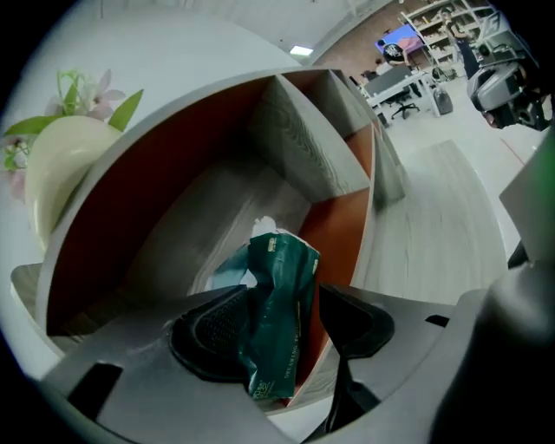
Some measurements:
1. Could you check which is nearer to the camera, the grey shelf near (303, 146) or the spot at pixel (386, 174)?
grey shelf near (303, 146)
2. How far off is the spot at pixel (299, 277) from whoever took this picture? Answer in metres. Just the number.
0.125
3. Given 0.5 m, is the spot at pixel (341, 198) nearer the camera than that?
Yes
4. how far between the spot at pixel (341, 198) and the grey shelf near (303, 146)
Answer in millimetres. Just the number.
109
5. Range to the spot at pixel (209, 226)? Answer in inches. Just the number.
6.8
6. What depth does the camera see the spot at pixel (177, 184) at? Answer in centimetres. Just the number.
12.9
